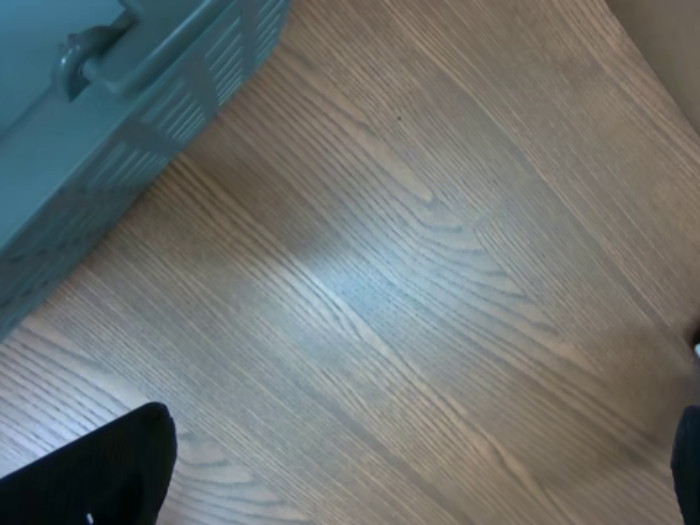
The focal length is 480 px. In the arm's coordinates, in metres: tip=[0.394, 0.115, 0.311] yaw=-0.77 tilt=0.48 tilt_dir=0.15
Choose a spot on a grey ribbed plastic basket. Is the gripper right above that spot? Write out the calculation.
Grey ribbed plastic basket: pixel (41, 196)
Where the gripper would land: (304, 272)
Error right in the picture ≈ -0.102 m
Error up in the picture ≈ 0.050 m
Picture right, in the arm's axes = (cos(yaw), sin(yaw)) = (cos(-0.77), sin(-0.77)) = (0.718, -0.696)
Picture up, in the arm's axes = (-sin(yaw), cos(yaw)) = (0.696, 0.718)
Move = error right × picture right + error up × picture up = -0.102 × (0.718, -0.696) + 0.050 × (0.696, 0.718) = (-0.038, 0.107) m
Goal = tip + move = (0.394, 0.115) + (-0.038, 0.107) = (0.356, 0.222) m
Length of the move = √((-0.038)² + 0.107²) = 0.114 m
Lined up (within 0.02 m)? 0.114 ≥ 0.02, so no
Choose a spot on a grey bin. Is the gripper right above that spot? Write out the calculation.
Grey bin: pixel (57, 158)
Where the gripper would land: (304, 272)
Error right in the picture ≈ -0.097 m
Error up in the picture ≈ 0.063 m
Picture right, in the arm's axes = (cos(yaw), sin(yaw)) = (cos(-0.77), sin(-0.77)) = (0.718, -0.696)
Picture up, in the arm's axes = (-sin(yaw), cos(yaw)) = (0.696, 0.718)
Move = error right × picture right + error up × picture up = -0.097 × (0.718, -0.696) + 0.063 × (0.696, 0.718) = (-0.026, 0.113) m
Goal = tip + move = (0.394, 0.115) + (-0.026, 0.113) = (0.368, 0.228) m
Length of the move = √((-0.026)² + 0.113²) = 0.116 m
Lined up (within 0.02 m)? 0.116 ≥ 0.02, so no
